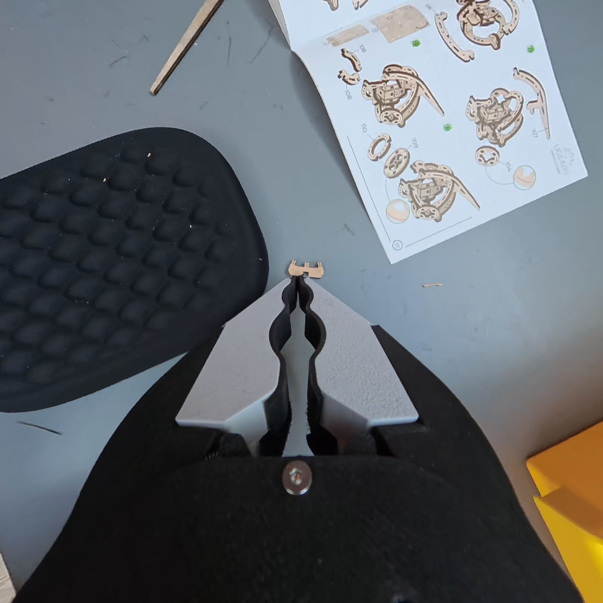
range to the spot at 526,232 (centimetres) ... 16.0
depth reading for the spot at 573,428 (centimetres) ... 15.5
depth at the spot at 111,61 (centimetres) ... 15.9
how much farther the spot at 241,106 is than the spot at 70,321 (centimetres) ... 2.6
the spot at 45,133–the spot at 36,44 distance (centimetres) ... 5.7
